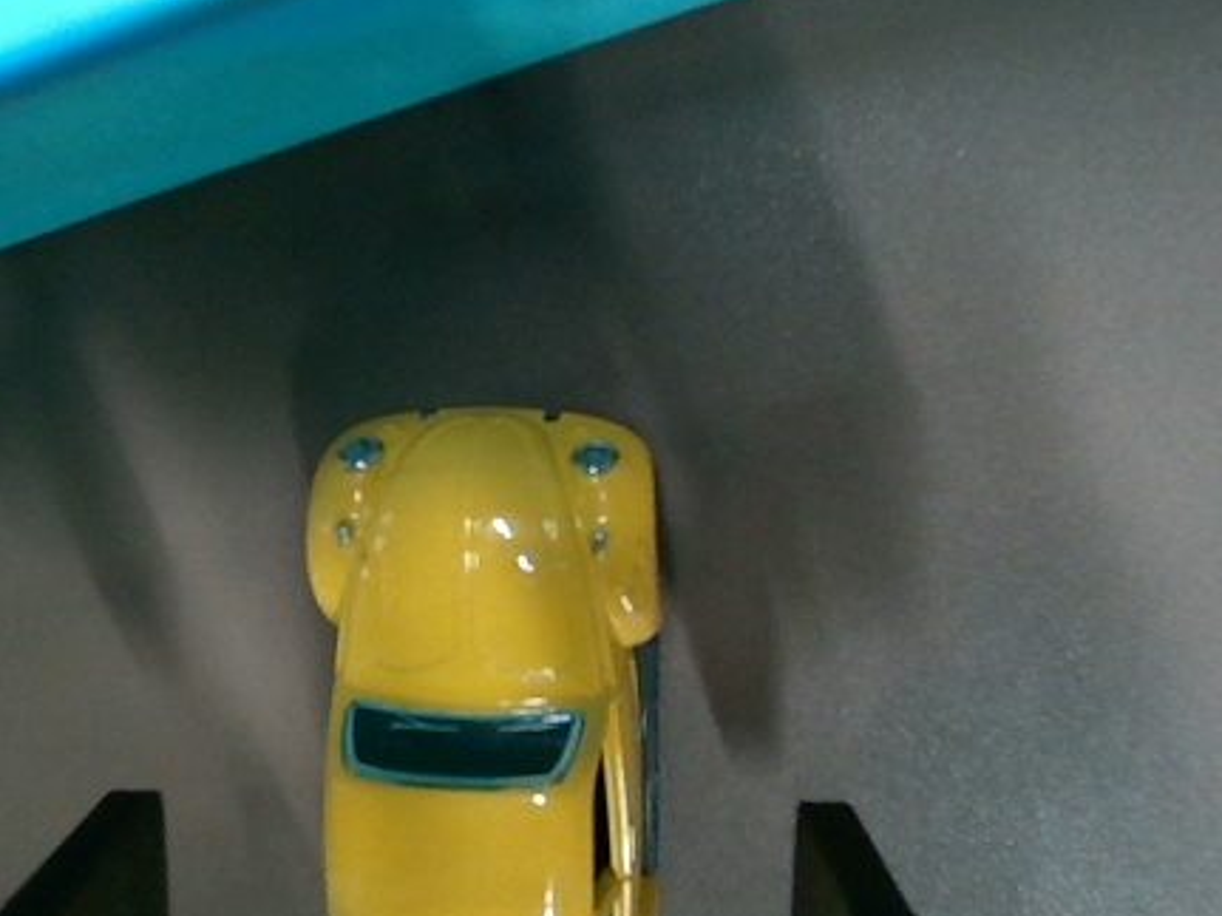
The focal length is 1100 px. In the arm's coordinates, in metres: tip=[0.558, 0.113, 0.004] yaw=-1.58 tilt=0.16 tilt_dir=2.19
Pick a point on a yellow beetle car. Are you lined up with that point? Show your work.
Yellow beetle car: at (477, 747)
Spot straight below the gripper: (481, 864)
Gap right in the picture: about 0.004 m
Gap up in the picture: about 0.029 m
Picture right, in the arm's axes = (cos(yaw), sin(yaw)) = (cos(-1.58), sin(-1.58)) = (-0.009, -1.000)
Picture up, in the arm's axes = (-sin(yaw), cos(yaw)) = (1.000, -0.009)
Move = gap right * picture right + gap up * picture up = 0.004 * (-0.009, -1.000) + 0.029 * (1.000, -0.009) = (0.029, -0.004) m
New position = tip + move = (0.558, 0.113) + (0.029, -0.004) = (0.587, 0.109) m
Distance to move = sqrt(0.029^2 + (-0.004)^2) = 0.029 m
Lined up (within 0.02 m)? 0.029 >= 0.02, so no
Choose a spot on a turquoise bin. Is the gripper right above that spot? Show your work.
Turquoise bin: at (60, 9)
Spot straight below the gripper: (481, 864)
Gap right in the picture: about -0.015 m
Gap up in the picture: about 0.109 m
Picture right, in the arm's axes = (cos(yaw), sin(yaw)) = (cos(-1.58), sin(-1.58)) = (-0.009, -1.000)
Picture up, in the arm's axes = (-sin(yaw), cos(yaw)) = (1.000, -0.009)
Move = gap right * picture right + gap up * picture up = -0.015 * (-0.009, -1.000) + 0.109 * (1.000, -0.009) = (0.109, 0.014) m
New position = tip + move = (0.558, 0.113) + (0.109, 0.014) = (0.667, 0.127) m
Distance to move = sqrt(0.109^2 + 0.014^2) = 0.110 m
Lined up (within 0.02 m)? 0.110 >= 0.02, so no
